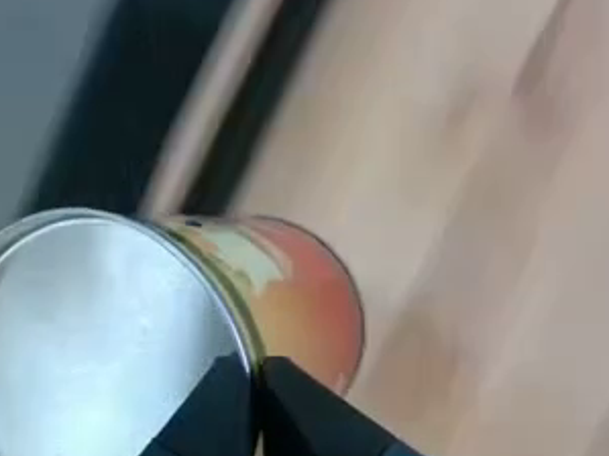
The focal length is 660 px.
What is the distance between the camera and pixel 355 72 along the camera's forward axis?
1.113ft

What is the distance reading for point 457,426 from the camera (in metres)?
0.29

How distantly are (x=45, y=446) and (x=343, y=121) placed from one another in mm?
248

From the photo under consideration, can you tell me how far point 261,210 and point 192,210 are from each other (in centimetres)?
3.6

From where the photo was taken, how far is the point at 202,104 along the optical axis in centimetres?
35.5

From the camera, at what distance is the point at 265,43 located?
13.56 inches

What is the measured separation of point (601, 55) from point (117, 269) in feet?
0.86

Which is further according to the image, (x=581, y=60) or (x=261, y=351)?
(x=581, y=60)

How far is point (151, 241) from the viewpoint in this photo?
0.369ft

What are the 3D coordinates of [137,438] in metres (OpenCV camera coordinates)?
(-0.030, 0.038, 0.114)

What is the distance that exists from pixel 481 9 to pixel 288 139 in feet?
0.35

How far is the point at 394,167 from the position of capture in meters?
0.32

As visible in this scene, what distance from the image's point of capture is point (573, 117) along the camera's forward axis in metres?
0.31

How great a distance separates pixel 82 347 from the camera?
115 mm

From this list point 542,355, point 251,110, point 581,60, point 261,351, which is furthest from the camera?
point 251,110

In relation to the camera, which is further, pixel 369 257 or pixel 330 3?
pixel 330 3

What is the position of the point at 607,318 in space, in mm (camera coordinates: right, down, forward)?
(119, 37, 286)
